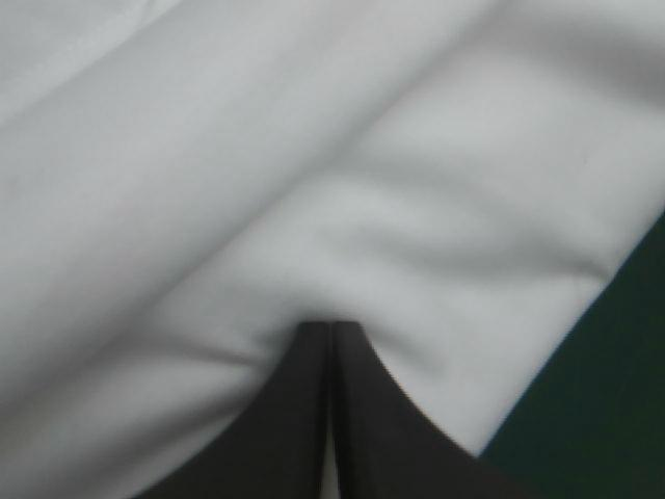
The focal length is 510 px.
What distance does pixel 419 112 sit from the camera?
128mm

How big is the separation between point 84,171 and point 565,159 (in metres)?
0.121

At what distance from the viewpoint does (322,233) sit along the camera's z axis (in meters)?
0.118

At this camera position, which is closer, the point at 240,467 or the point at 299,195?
the point at 240,467

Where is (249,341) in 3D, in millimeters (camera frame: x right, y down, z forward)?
(-17, 25, 111)

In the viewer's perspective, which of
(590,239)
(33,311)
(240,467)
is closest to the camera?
(240,467)

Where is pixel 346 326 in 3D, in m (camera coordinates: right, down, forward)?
(0.004, 0.022, 0.112)

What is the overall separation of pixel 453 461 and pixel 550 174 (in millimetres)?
97

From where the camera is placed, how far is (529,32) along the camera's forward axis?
0.139m

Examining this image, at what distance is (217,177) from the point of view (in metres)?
0.108

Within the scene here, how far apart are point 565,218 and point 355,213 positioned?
6.2 centimetres

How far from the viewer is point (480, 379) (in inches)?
5.28

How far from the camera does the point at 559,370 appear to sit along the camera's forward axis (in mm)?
143

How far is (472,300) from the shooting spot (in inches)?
5.27

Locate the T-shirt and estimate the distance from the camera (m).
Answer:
[313, 187], 0.119 m

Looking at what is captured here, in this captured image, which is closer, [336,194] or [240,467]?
[240,467]

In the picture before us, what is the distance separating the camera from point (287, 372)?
0.300ft

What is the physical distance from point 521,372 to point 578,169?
0.192 ft
